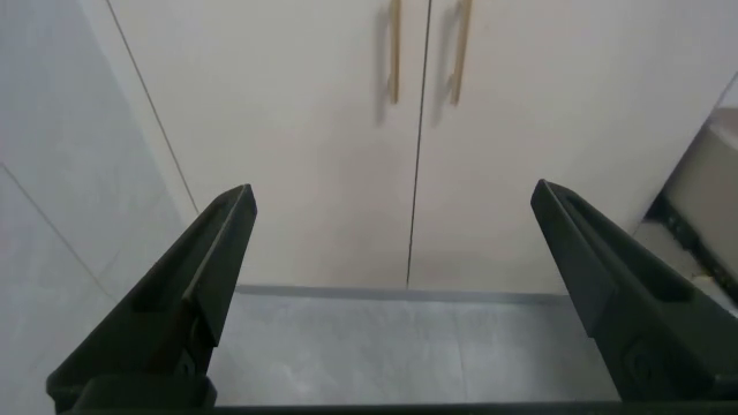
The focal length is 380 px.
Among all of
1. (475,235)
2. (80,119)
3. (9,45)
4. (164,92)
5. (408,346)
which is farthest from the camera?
(408,346)

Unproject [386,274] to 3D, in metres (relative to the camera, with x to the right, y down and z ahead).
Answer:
(0.042, 0.123, 0.780)

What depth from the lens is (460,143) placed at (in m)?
0.556

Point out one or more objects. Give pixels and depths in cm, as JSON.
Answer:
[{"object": "grey floor", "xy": [403, 345], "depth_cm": 83.3}, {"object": "double cabinet doors", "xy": [288, 137], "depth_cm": 56.5}]

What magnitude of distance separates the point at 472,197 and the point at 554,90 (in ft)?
0.677

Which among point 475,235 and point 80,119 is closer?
point 80,119

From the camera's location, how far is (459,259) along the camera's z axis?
0.738m

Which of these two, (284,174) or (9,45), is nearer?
(9,45)

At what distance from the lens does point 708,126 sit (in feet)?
1.652

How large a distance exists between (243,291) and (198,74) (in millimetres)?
571

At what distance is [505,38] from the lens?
45.1 centimetres

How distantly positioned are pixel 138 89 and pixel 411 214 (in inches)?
18.28

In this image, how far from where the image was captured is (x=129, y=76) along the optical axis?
0.511 m

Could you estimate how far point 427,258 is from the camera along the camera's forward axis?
0.740 m

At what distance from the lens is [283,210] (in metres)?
0.666

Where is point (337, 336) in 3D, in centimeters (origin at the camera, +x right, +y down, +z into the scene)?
(-6.8, 27.5, 85.3)

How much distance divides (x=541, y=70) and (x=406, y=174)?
240 millimetres

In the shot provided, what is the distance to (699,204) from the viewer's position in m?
0.520
